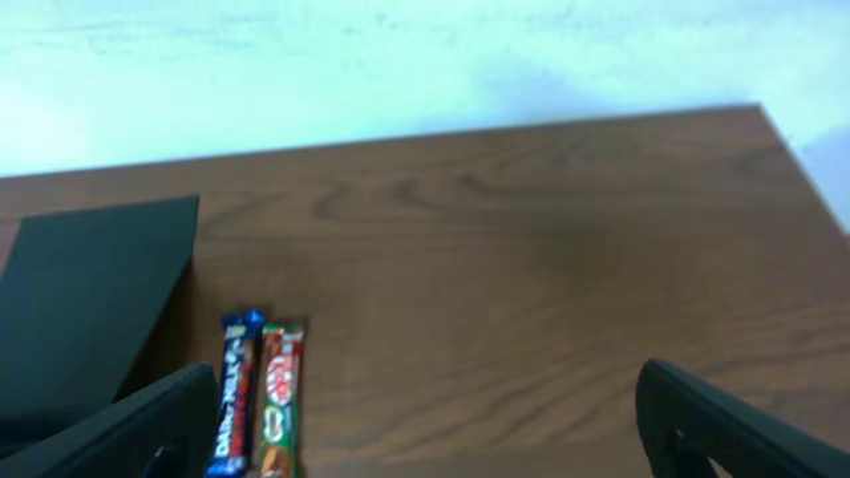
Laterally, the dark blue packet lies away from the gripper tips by 171 mm to the left.
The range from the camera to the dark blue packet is 404 mm.
